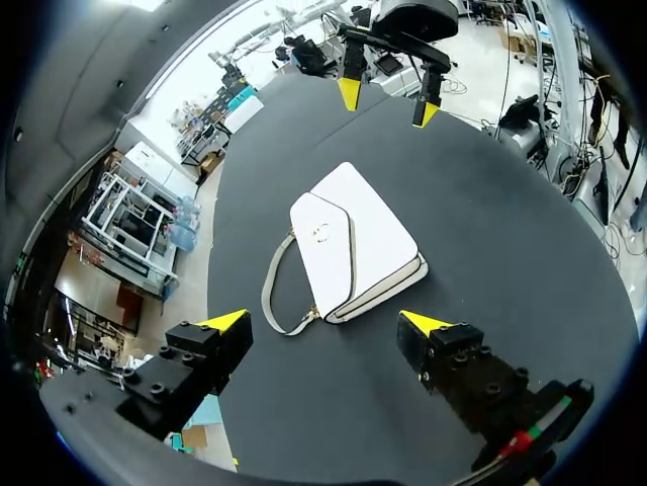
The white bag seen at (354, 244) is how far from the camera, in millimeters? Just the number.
240
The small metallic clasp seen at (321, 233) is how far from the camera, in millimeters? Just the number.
275
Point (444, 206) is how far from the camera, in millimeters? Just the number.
259
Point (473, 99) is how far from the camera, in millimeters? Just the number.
1253
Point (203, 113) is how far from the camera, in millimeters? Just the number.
3761
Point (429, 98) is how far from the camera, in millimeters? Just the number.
193
